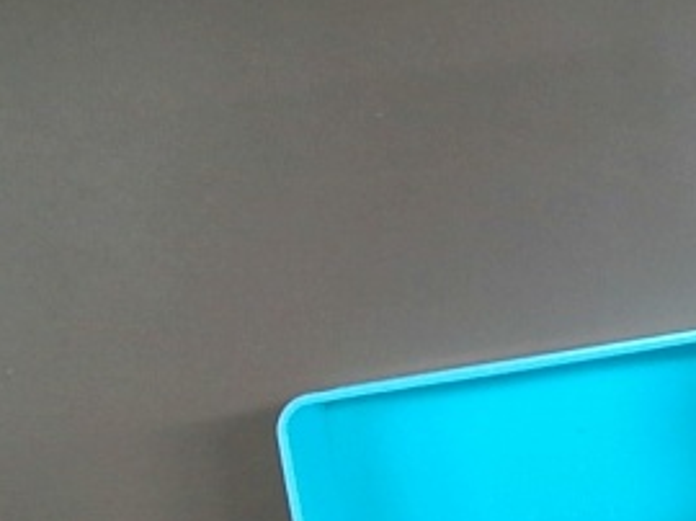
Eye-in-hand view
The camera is 50.2 cm above the work surface.
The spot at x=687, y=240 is 0.0 cm above the work surface.
